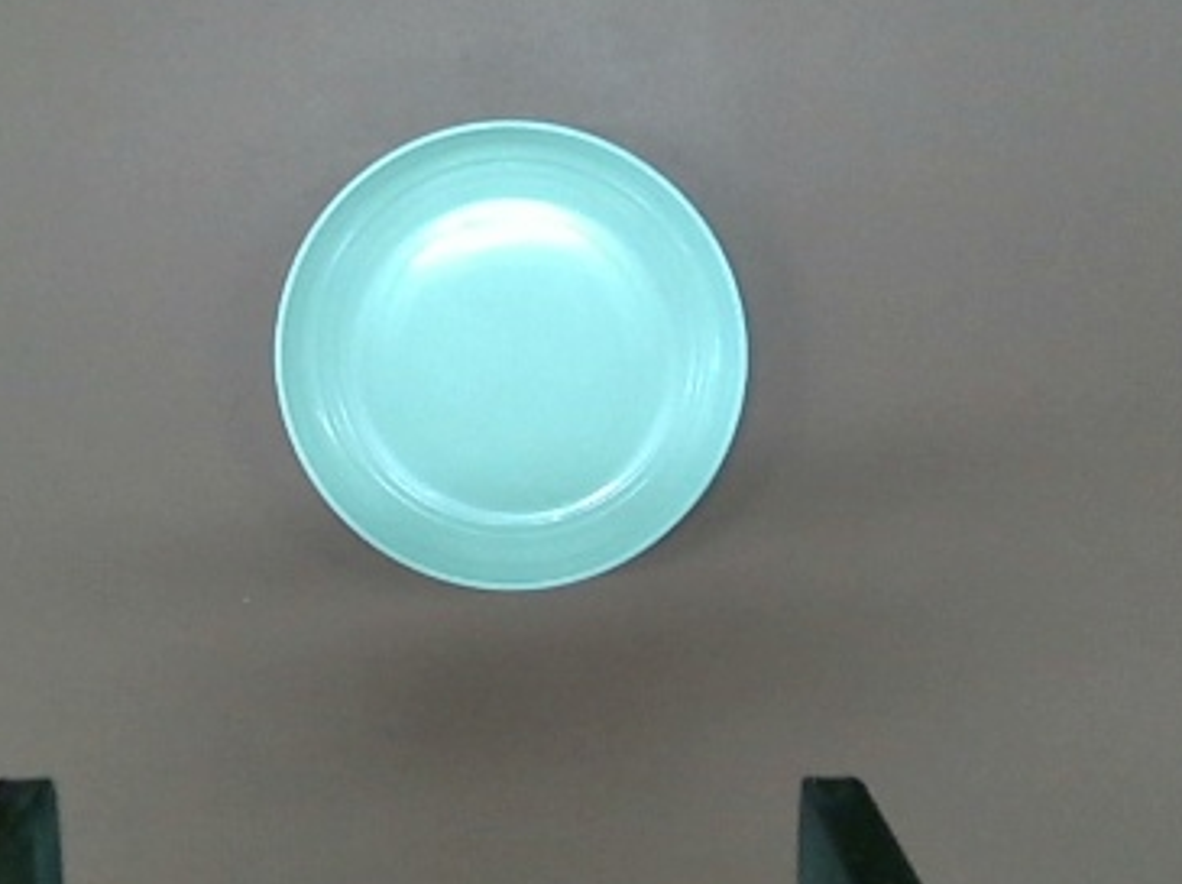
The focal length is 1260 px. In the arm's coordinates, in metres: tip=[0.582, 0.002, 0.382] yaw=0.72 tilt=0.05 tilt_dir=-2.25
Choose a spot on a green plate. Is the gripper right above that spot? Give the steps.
Green plate: at (513, 325)
Spot straight below the gripper: (531, 390)
Offset right in the image ~ -0.007 m
Offset up in the image ~ 0.029 m
Image right, in the arm's axes = (cos(yaw), sin(yaw)) = (cos(0.72), sin(0.72)) = (0.752, 0.659)
Image up, in the arm's axes = (-sin(yaw), cos(yaw)) = (-0.659, 0.752)
Move = offset right * image right + offset up * image up = -0.007 * (0.752, 0.659) + 0.029 * (-0.659, 0.752) = (-0.024, 0.017) m
Goal = tip + move = (0.582, 0.002) + (-0.024, 0.017) = (0.558, 0.019) m
Distance to move = sqrt((-0.024)**2 + 0.017**2) = 0.029 m
Lined up (within 0.02 m)? 0.029 >= 0.02, so no
